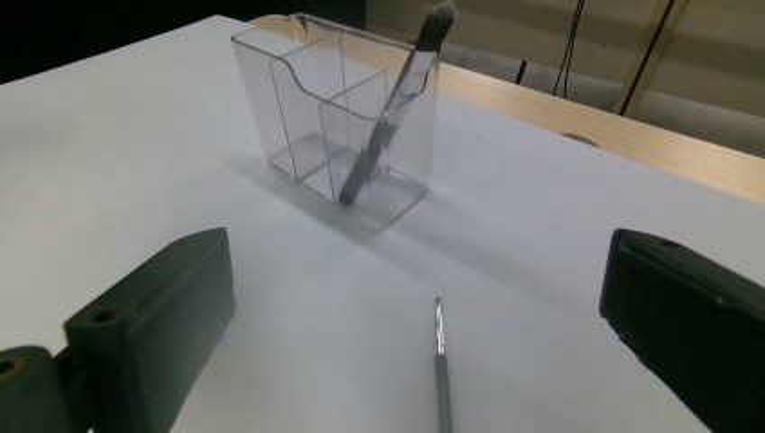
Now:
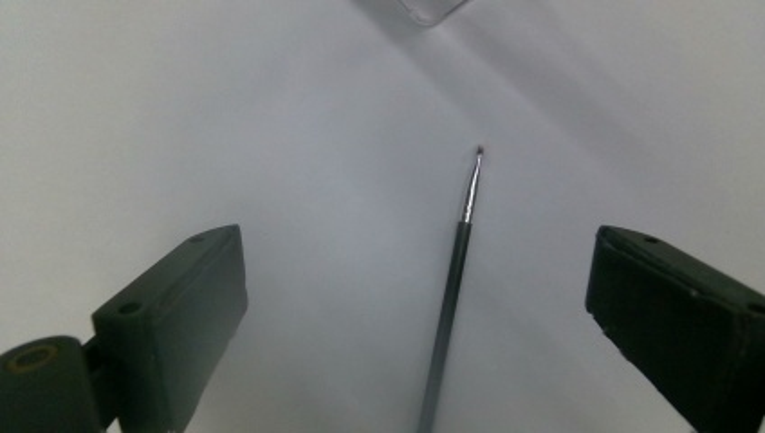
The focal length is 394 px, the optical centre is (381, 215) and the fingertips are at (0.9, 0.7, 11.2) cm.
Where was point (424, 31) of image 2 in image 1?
[378, 234]
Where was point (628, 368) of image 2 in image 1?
out of view
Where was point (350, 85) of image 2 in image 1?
[328, 273]
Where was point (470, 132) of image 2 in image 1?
[426, 289]
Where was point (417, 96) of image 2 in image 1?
[381, 273]
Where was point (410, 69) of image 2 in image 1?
[372, 257]
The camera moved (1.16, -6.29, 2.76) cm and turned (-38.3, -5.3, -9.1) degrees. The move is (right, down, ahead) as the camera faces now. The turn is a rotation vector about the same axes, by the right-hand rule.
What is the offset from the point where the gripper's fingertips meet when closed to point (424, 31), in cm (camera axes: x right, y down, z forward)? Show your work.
Match in image 1: (378, 234)
Lens distortion: small
Without the rotation = (378, 234) rotated by (38.3, 5.3, 9.1) degrees = (441, -63)
Disparity in y = -63 - 31 = -94 px
Pixels from centre = -63 - 215 = -278 px
Depth = (focal length * move down - pixels from centre * move ahead) / disparity = (394 * (-6.29) - (-278) * 2.76) / (-94) = (-2478.26 - (-767.28)) / (-94) = -1710.98 / (-94) = 18.2 cm
Right of the camera = (x - centre x) * depth / focal length = (424 - 381) * 18.2 / 394 = 2.0 cm
Down from the camera = (y - centre y) * depth / focal length = (31 - 215) * 18.2 / 394 = -8.5 cm
Offset = (right, down, depth) - fingertips = (2.0, -8.5, 18.2) - (0.9, 0.7, 11.2) = (1.1, -9.2, 7.0) cm
Would closing now pinch that exact spot? no
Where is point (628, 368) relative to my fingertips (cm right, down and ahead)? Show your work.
Match in image 1: out of view, so can't triangulate
Estimated depth ~ 15.8 cm
Right of the camera = (x - centre x) * depth / focal length = (628 - 381) * 15.8 / 394 = 9.9 cm
Down from the camera = (y - centre y) * depth / focal length = (368 - 215) * 15.8 / 394 = 6.1 cm
Offset = (right, down, depth) - fingertips = (9.9, 6.1, 15.8) - (0.9, 0.7, 11.2) = (9.0, 5.4, 4.6) cm
Would closing now pinch that exact spot? no
